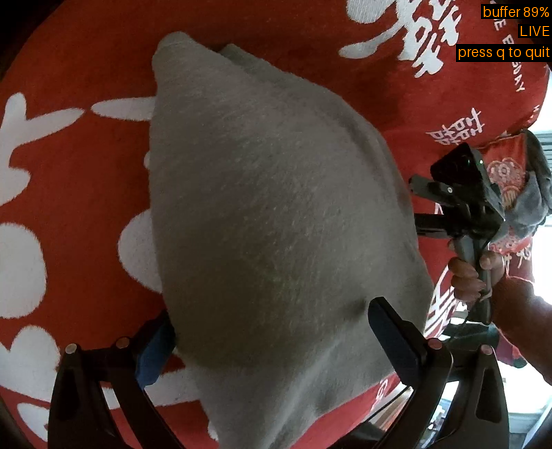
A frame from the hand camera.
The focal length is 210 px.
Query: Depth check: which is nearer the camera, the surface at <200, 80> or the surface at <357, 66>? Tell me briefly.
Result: The surface at <200, 80>, I think.
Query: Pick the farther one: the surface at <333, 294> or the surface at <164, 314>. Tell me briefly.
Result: The more distant is the surface at <333, 294>.
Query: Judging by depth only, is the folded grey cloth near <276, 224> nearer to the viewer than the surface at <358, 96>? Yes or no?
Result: Yes
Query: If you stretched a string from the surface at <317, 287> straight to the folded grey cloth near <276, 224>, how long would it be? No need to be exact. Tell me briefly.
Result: It comes to 40mm.
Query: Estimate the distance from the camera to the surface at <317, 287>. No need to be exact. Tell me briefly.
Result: I'd estimate 108mm.
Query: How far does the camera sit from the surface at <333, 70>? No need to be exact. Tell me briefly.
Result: It's about 138mm away.
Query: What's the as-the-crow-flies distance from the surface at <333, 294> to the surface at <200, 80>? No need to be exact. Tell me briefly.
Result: 145mm or so.
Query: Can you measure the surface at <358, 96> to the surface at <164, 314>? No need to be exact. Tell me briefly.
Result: Roughly 244mm in a straight line.
